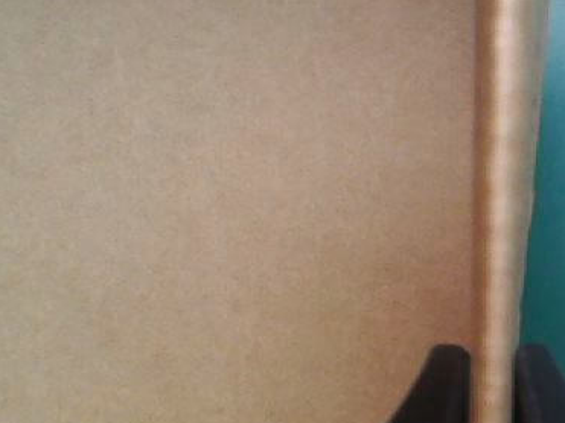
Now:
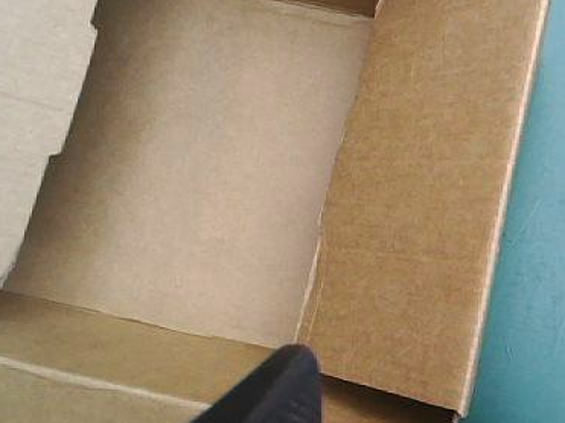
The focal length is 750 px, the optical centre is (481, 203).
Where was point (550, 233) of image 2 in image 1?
out of view
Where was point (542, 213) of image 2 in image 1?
out of view
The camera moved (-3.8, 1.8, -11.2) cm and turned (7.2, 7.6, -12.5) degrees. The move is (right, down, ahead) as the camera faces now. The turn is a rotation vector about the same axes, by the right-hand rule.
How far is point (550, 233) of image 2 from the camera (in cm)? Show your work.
Same point in image 1: out of view, so can't triangulate
Depth by eye ≈ 37.7 cm
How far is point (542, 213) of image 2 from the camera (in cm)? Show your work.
Same point in image 1: out of view, so can't triangulate
Depth by eye ≈ 37.9 cm
